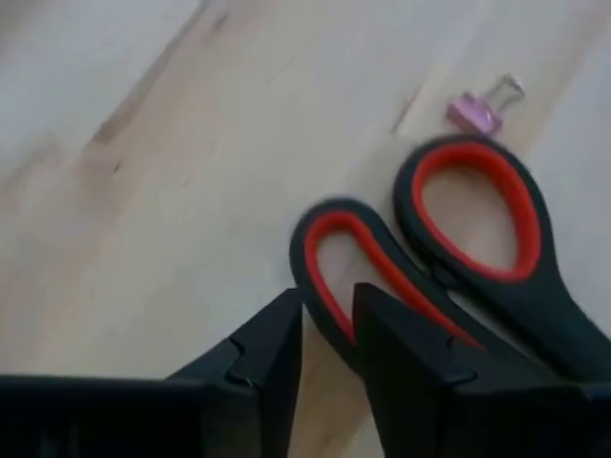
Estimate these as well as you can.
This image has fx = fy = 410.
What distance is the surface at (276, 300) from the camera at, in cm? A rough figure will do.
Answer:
9
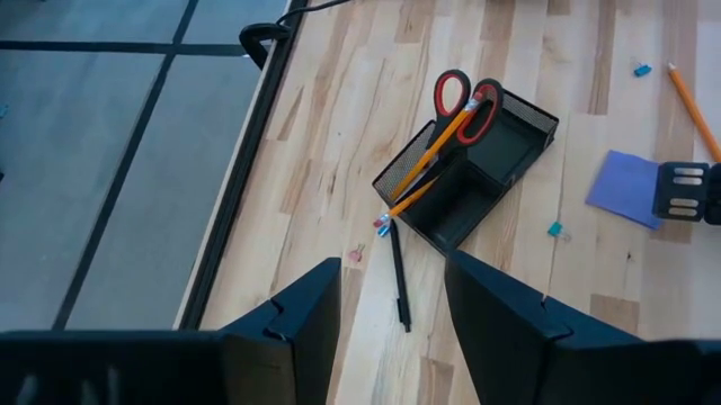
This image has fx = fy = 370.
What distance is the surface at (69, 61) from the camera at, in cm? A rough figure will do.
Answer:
224
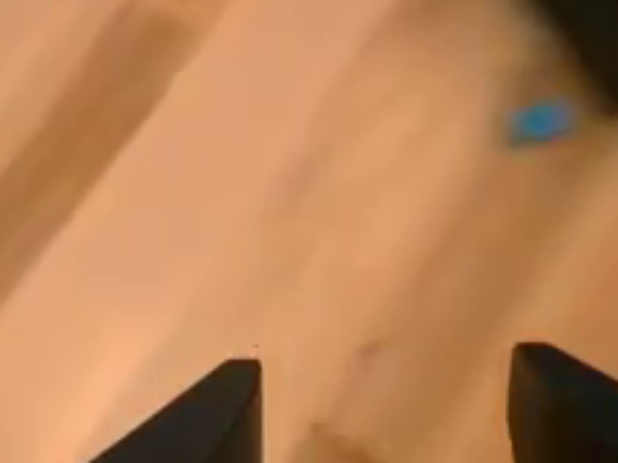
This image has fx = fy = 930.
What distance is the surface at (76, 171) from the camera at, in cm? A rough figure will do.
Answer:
28
